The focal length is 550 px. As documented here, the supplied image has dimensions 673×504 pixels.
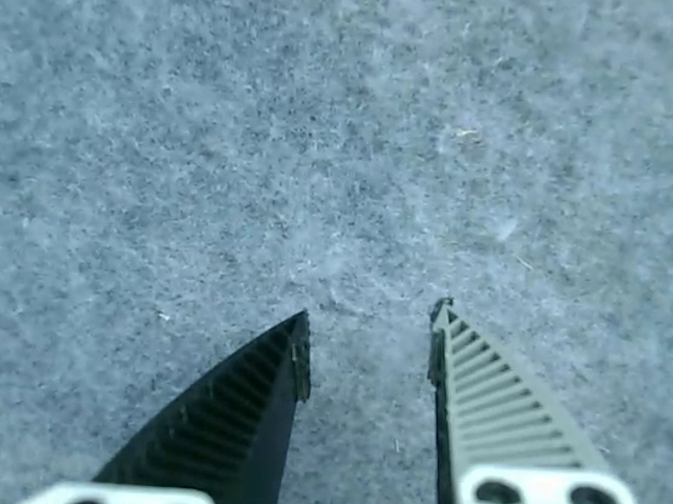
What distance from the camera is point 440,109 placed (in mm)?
131

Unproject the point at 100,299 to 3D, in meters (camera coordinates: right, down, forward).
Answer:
(-0.063, 0.013, 0.148)

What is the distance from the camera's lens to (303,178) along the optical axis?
0.14 m

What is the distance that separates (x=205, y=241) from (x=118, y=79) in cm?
4.4

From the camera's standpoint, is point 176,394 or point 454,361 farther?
point 176,394

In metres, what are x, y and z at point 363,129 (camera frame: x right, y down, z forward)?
(0.006, -0.030, 0.133)

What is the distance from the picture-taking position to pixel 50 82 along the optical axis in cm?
13.5

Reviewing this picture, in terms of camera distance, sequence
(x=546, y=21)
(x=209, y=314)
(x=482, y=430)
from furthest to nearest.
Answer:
(x=209, y=314), (x=546, y=21), (x=482, y=430)

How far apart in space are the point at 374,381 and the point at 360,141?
64 millimetres

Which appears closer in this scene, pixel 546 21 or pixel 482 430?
pixel 482 430

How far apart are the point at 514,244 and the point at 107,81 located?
108 millimetres

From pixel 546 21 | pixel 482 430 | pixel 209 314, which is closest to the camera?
pixel 482 430

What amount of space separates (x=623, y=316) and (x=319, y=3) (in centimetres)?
10.8

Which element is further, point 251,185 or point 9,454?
point 9,454

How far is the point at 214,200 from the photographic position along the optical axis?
0.458 feet

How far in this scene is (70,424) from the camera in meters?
0.16

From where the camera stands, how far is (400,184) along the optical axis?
135mm

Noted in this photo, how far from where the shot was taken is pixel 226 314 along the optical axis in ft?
0.48

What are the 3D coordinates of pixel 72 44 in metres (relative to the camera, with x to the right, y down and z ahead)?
(-0.064, -0.050, 0.133)

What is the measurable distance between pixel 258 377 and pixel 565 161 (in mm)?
88

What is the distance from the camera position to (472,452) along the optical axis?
8.4cm

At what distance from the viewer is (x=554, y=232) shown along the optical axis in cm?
13.6

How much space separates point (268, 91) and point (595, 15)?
77mm
